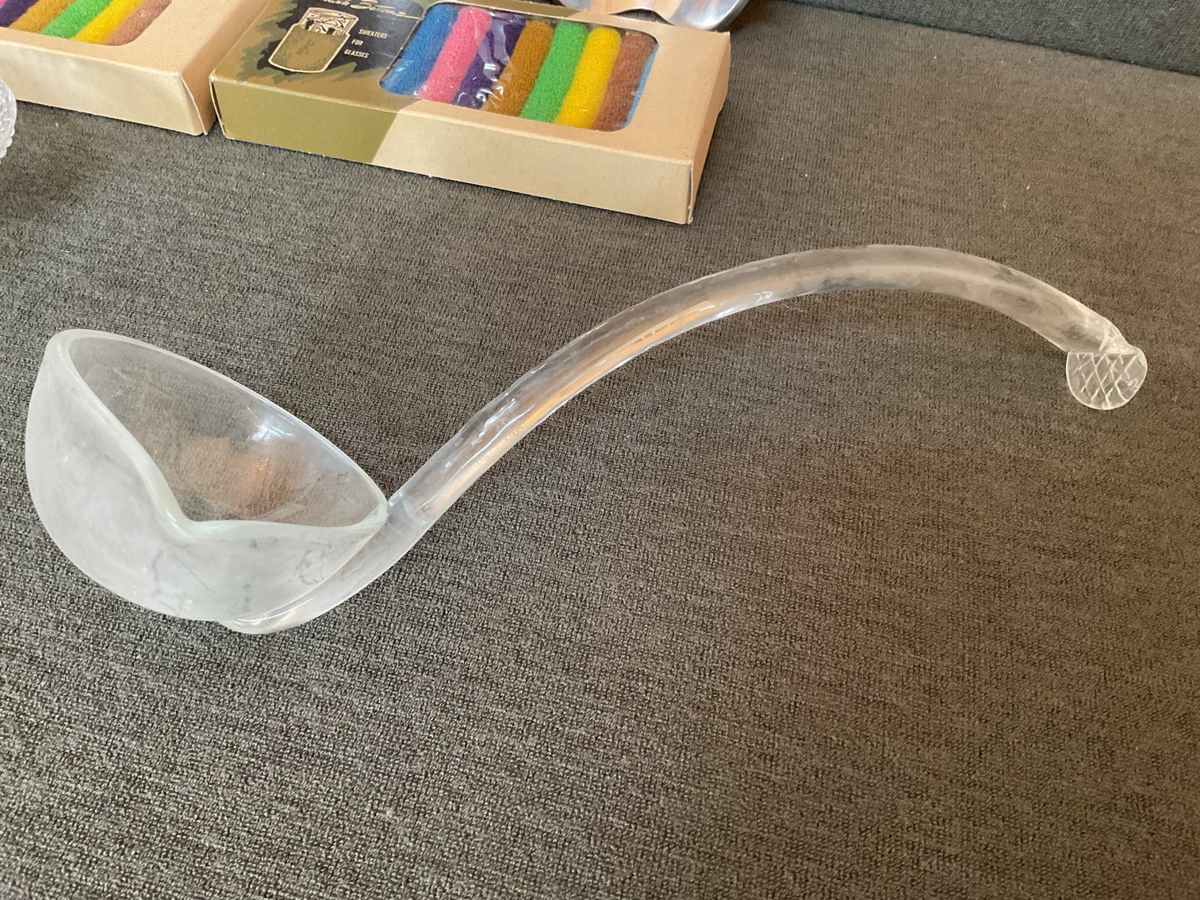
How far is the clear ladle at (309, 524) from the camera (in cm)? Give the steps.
Opposite edges: (27, 490), (1149, 363)
Actual size ≈ 35.4 cm
Size in the image = √((1149 - 27)² + (490 - 363)²) = 1129 px
Focal length ≈ 1000 px
Depth = focal length · actual size / size in the image = 1000 · 35.4 / 1129 = 31.4 cm
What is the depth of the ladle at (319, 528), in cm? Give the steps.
Opposite edges: (28, 487), (1150, 367)
Actual size ≈ 35.4 cm
Size in the image = √((1150 - 28)² + (487 - 367)²) = 1128 px
Depth = focal length · actual size / size in the image = 1000 · 35.4 / 1128 = 31.4 cm
